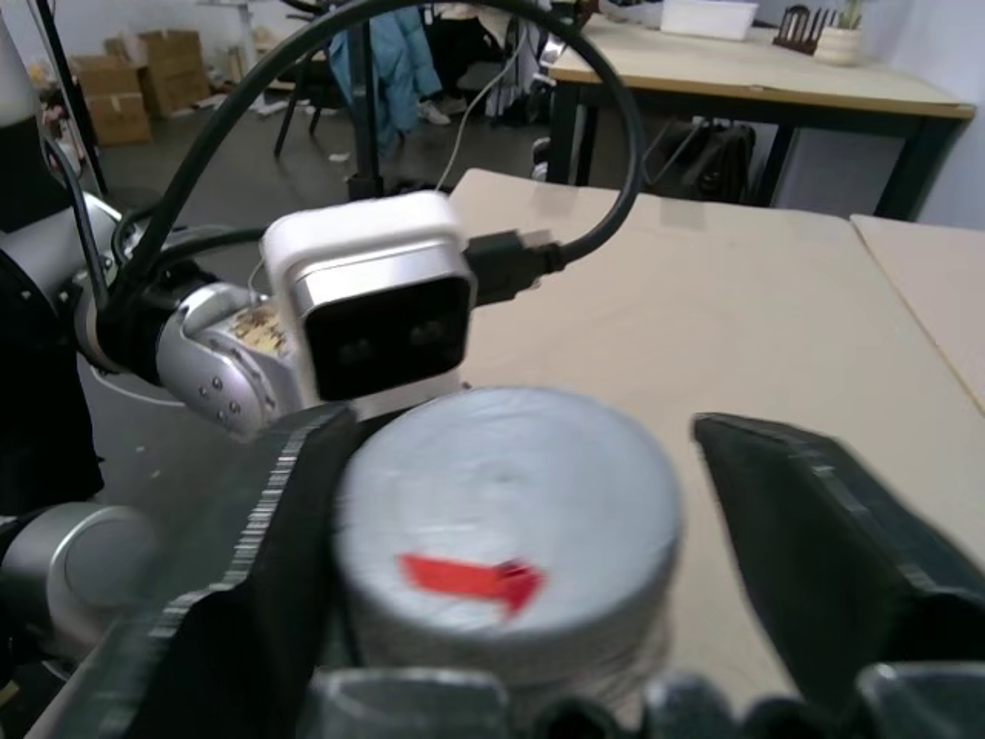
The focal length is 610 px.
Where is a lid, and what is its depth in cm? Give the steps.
Location: (508, 530)
Edge pixels: (335, 529), (674, 570)
Size in pixels = sqrt((674 - 335)^2 + (570 - 529)^2) = 341 px
True size ≈ 4.4 cm
Distance = focal length * true size / size in pixels = 610 * 4.4 / 341 = 7.9 cm
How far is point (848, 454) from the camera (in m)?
0.074
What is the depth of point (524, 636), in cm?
6.8
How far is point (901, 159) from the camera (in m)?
1.017
